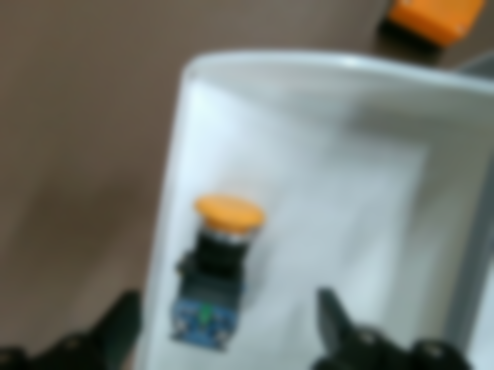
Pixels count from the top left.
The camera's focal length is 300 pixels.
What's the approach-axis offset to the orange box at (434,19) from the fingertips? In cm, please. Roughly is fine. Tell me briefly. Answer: That'd be 17cm.
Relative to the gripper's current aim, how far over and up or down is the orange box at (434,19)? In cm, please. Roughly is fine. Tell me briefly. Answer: 21cm to the right and 21cm up to line up with the orange box at (434,19).
